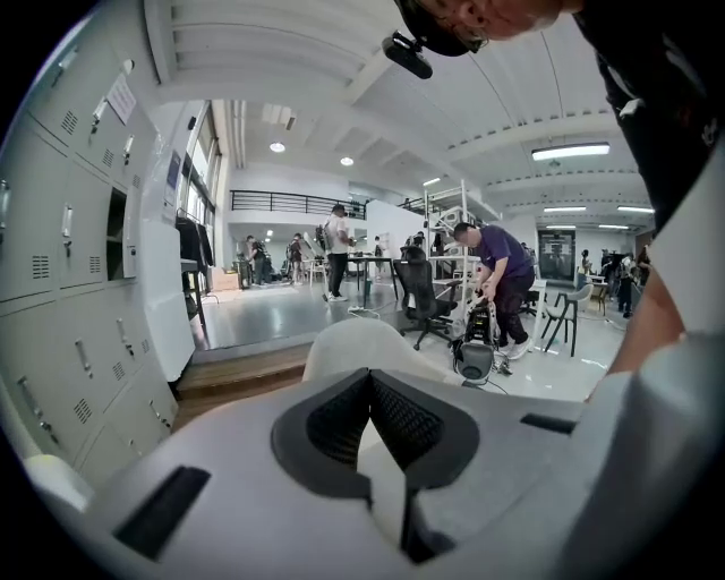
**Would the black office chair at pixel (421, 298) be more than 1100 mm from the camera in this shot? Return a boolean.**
True

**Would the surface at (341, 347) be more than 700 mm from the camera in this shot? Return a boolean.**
False

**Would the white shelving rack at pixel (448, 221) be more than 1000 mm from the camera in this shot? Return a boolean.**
True

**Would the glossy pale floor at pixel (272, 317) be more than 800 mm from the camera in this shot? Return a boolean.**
True

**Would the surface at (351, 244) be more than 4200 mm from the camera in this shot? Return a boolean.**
False

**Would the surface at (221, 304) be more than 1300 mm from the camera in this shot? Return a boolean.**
True

